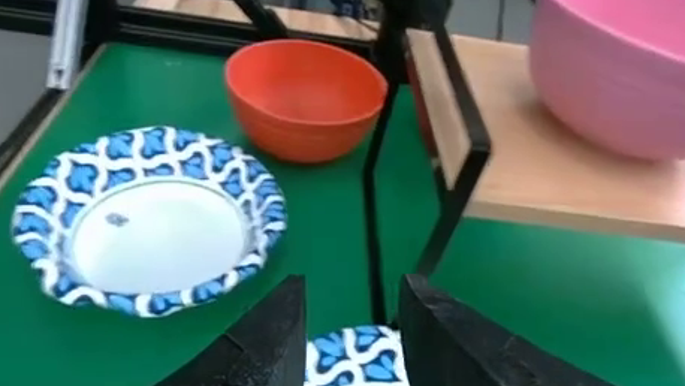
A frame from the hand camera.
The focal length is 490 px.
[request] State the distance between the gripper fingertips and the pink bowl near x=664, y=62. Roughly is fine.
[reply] 214 millimetres
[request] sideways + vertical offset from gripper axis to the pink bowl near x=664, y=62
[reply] right by 153 millimetres, up by 44 millimetres
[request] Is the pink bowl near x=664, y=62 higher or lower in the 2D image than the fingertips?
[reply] higher
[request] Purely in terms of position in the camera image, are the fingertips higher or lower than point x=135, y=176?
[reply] lower
